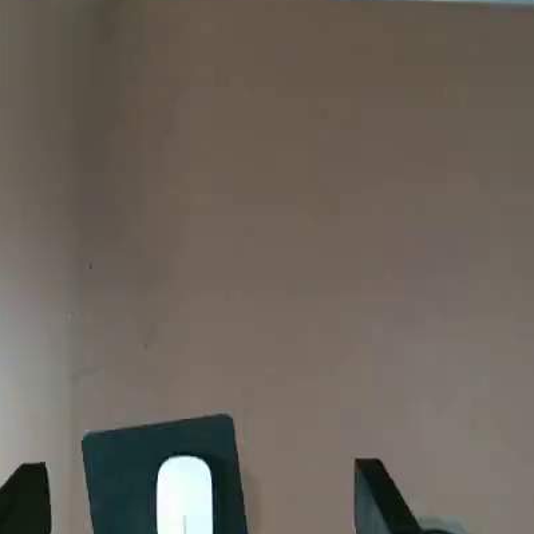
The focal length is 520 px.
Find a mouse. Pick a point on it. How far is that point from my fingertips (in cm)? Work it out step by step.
Where the fingertips would meet: at (206, 463), depth ≈ 15.6 cm
Mouse: at (186, 506), depth ≈ 51.6 cm
Ahead = object depth - fingertip depth = 51.6 - 15.6 = 36.0 cm
Right of the fingertips ≈ -3.9 cm
Down from the fingertips ≈ 17.0 cm
Straight-line distance = √(ahead² + right² + down²) = √(36.0² + (-3.9)² + 17.0²) = 40.0 cm
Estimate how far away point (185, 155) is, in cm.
56.2
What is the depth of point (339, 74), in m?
0.570
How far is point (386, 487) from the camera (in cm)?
12.0
